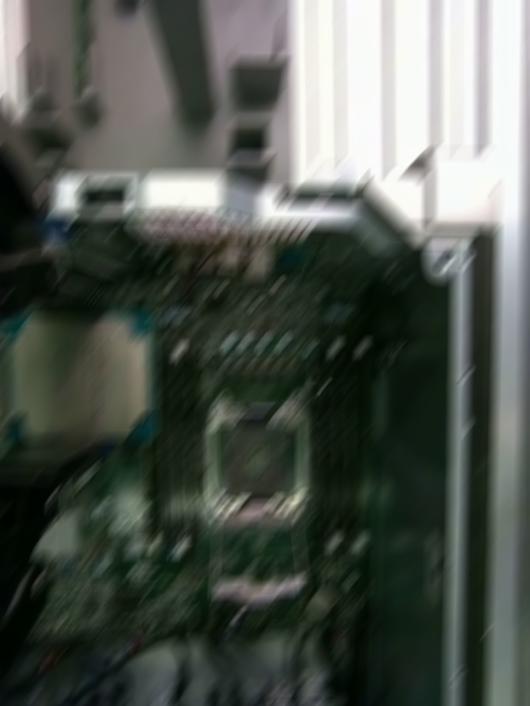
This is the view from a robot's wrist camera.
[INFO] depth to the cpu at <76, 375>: 151 mm
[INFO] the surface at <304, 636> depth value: 359 mm
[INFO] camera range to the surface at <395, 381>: 295 mm
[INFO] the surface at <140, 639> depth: 342 mm
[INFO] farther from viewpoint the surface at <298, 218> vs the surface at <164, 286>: The surface at <164, 286>
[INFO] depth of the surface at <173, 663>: 358 mm
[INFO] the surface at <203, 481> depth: 339 mm
